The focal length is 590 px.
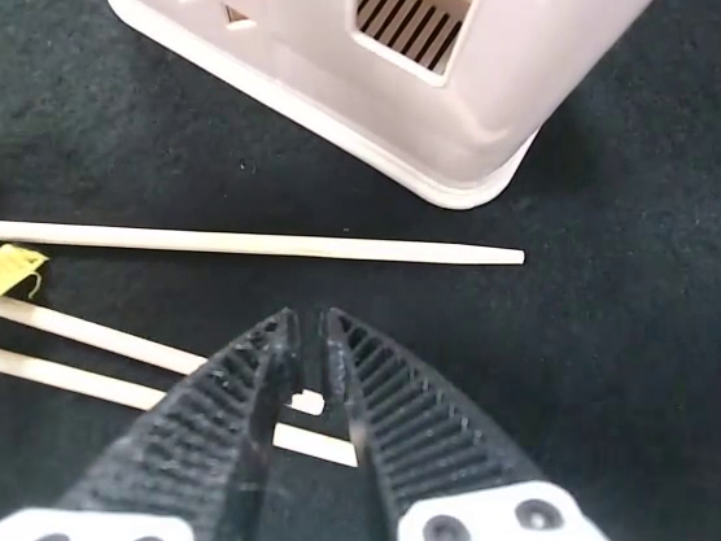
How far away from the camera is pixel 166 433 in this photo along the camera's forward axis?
96mm

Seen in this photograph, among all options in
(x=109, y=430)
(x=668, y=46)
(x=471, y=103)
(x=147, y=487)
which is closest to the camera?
(x=147, y=487)

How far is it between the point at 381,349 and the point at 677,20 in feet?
0.510

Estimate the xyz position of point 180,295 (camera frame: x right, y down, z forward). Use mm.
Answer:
(-51, 7, 167)

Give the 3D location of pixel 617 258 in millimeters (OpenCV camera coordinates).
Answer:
(75, -3, 174)

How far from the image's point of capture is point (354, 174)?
0.176 meters

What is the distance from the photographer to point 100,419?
16.0 centimetres

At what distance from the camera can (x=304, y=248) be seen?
0.170 m

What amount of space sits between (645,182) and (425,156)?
71 mm

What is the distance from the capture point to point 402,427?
0.329 ft

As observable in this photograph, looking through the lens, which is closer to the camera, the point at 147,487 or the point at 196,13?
the point at 147,487

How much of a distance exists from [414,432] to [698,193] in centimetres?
13.2

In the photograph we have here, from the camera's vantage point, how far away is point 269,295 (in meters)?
0.168

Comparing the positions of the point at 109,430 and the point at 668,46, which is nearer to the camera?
the point at 109,430

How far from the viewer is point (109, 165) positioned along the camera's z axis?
174mm

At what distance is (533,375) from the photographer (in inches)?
6.56

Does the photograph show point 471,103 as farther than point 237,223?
No

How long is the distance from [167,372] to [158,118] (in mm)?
76

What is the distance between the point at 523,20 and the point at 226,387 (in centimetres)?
8.1

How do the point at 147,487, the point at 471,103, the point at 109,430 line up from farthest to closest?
the point at 109,430, the point at 471,103, the point at 147,487

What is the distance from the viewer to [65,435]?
0.159m

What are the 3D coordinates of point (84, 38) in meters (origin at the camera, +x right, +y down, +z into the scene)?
(-0.087, -0.073, 0.182)

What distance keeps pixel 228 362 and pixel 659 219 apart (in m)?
0.134
